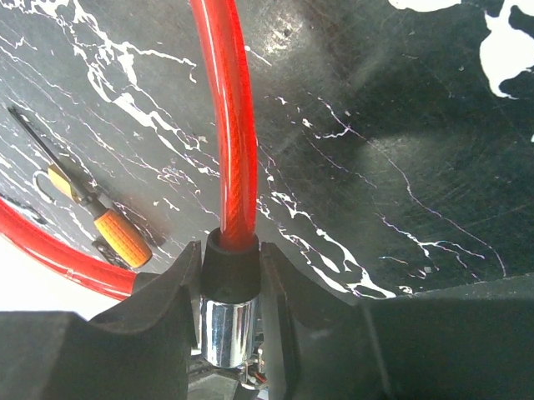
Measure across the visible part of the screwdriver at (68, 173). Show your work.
True span ≈ 18.5 cm
Endpoints: (11, 106), (144, 263)
Span in the image = √((144 − 11)² + (263 − 106)²) = 206 px
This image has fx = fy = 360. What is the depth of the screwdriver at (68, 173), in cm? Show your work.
Depth = focal length × true span / span in the image = 360 × 18.5 / 206 = 32.3 cm
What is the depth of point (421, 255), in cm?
16.4
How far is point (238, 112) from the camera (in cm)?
11.2
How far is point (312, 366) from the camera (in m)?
0.057
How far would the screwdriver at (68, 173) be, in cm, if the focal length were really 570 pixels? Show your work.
Depth = focal length × true span / span in the image = 570 × 18.5 / 206 = 51.2 cm
